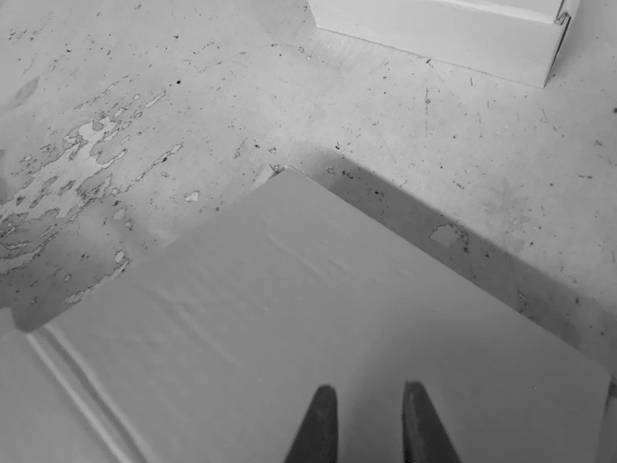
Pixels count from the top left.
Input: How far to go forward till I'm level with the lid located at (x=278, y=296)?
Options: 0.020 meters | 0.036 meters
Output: 0.036 meters
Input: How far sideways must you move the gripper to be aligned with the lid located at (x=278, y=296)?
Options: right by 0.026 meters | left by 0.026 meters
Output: left by 0.026 meters
